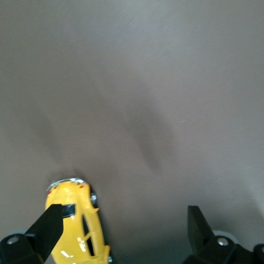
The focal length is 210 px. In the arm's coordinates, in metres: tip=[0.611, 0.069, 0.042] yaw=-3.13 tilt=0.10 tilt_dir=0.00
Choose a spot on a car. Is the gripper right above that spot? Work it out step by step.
Car: at (77, 223)
Spot straight below the gripper: (133, 189)
Gap right in the picture ≈ -0.048 m
Gap up in the picture ≈ -0.023 m
Picture right, in the arm's axes = (cos(yaw), sin(yaw)) = (cos(-3.13), sin(-3.13)) = (-1.000, -0.012)
Picture up, in the arm's axes = (-sin(yaw), cos(yaw)) = (0.012, -1.000)
Move = gap right * picture right + gap up * picture up = -0.048 * (-1.000, -0.012) + (-0.023) * (0.012, -1.000) = (0.048, 0.024) m
New position = tip + move = (0.611, 0.069) + (0.048, 0.024) = (0.659, 0.093) m
Length of the move = sqrt(0.048^2 + 0.024^2) = 0.054 m
Lined up (within 0.02 m)? 0.054 >= 0.02, so no
